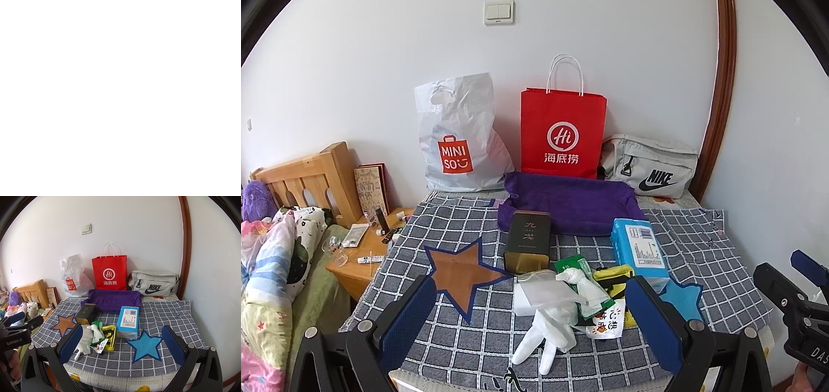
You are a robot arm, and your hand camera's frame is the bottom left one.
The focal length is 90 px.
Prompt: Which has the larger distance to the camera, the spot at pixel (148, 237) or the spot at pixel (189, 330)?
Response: the spot at pixel (148, 237)

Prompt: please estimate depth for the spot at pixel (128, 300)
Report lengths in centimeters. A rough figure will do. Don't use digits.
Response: sixty-one centimetres

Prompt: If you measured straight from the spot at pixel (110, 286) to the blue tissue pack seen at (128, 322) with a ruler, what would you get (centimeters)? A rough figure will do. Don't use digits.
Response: thirty-six centimetres

